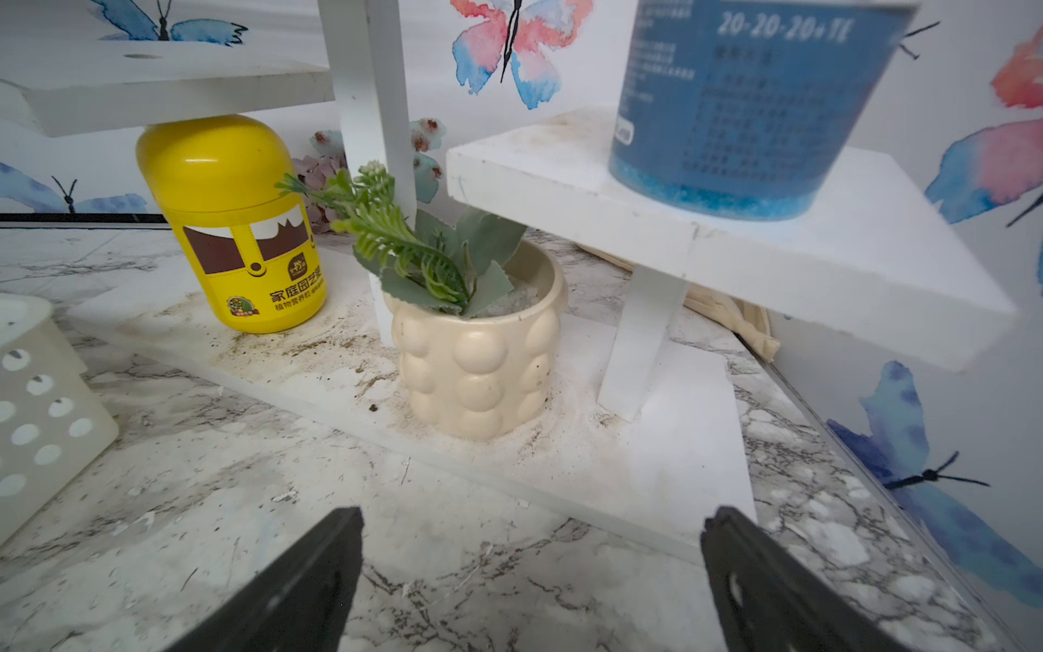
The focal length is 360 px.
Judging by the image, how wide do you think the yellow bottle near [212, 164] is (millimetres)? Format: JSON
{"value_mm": 63}
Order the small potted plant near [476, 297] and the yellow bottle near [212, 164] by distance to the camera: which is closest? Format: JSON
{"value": "small potted plant"}
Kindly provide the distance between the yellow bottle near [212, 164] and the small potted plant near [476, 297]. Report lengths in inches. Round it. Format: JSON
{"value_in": 6}
